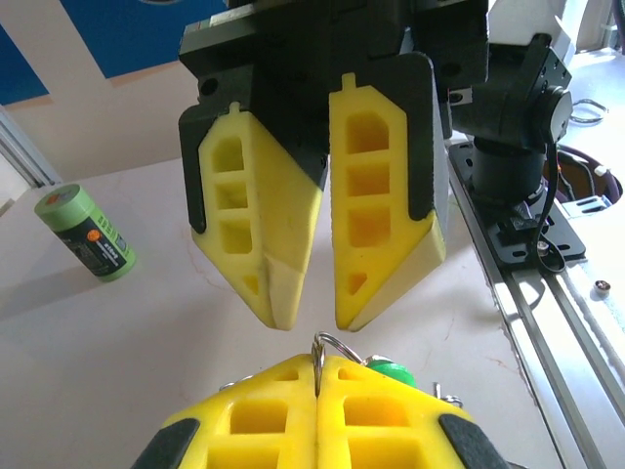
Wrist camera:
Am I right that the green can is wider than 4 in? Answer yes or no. no
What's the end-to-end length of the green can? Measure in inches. roughly 4.5 in
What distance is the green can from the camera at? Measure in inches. roughly 15.0 in
